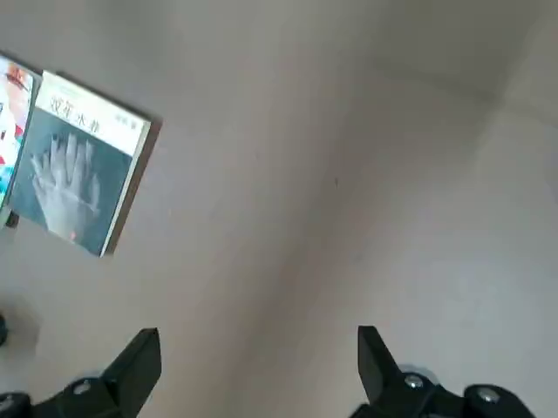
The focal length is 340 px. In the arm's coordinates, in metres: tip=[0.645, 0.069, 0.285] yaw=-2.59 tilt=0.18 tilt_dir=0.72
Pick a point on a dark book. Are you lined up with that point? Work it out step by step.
Dark book: at (83, 164)
Spot straight below the gripper: (314, 221)
Error right in the image ≈ -0.315 m
Error up in the image ≈ 0.074 m
Image right, in the arm's axes = (cos(yaw), sin(yaw)) = (cos(-2.59), sin(-2.59)) = (-0.852, -0.524)
Image up, in the arm's axes = (-sin(yaw), cos(yaw)) = (0.524, -0.852)
Move = error right * image right + error up * image up = -0.315 * (-0.852, -0.524) + 0.074 * (0.524, -0.852) = (0.307, 0.102) m
New position = tip + move = (0.645, 0.069) + (0.307, 0.102) = (0.952, 0.171) m
Length of the move = sqrt(0.307^2 + 0.102^2) = 0.324 m
Lined up (within 0.02 m)? 0.324 >= 0.02, so no
